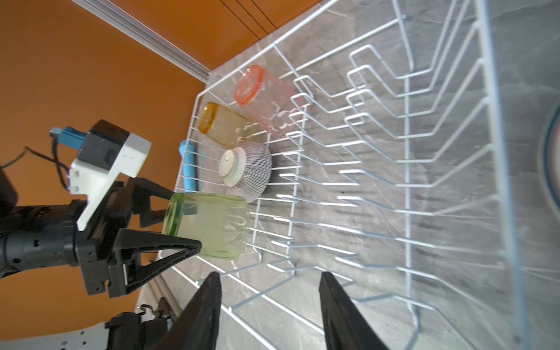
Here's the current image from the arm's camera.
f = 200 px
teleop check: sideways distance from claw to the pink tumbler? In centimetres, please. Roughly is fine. Approximately 1 cm left.
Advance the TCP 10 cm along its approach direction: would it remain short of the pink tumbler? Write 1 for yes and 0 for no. 1
